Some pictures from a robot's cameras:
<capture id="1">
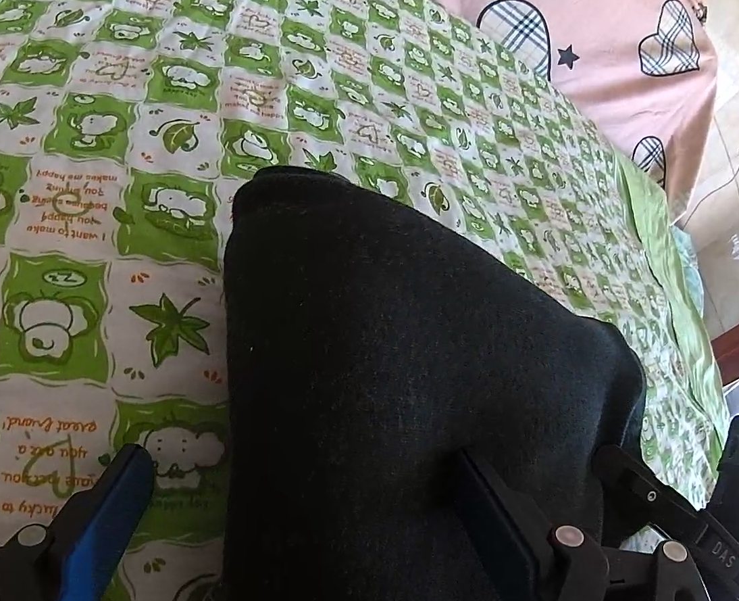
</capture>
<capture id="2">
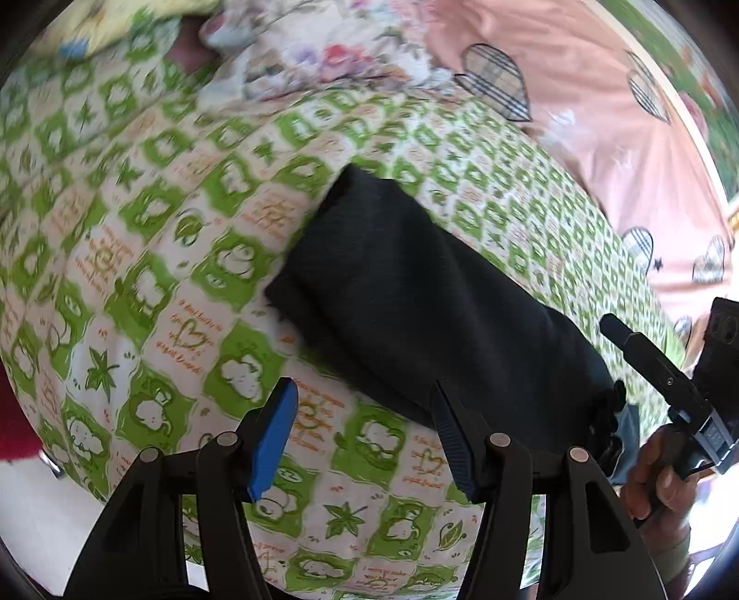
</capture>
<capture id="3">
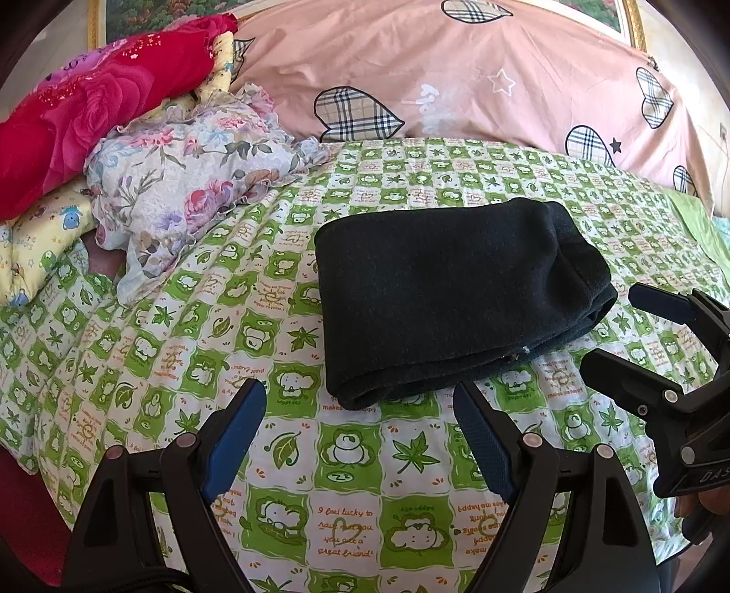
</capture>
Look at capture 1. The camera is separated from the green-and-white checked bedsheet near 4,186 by 10.8 cm.
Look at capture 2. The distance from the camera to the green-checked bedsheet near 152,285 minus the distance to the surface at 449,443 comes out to 3.8 cm.
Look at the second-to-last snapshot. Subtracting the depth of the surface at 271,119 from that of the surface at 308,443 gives -6.5 cm.
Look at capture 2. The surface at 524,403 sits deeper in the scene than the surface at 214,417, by 7.2 cm.
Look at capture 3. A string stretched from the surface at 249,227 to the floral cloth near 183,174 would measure 14.2 cm.
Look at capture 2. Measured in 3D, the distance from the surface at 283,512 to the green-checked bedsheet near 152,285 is 14.1 cm.
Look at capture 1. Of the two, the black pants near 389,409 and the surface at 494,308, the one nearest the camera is the black pants near 389,409.
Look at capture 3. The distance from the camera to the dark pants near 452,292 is 17.1 cm.
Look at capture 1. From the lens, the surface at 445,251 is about 12.8 cm away.
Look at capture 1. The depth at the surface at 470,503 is 9.3 cm.
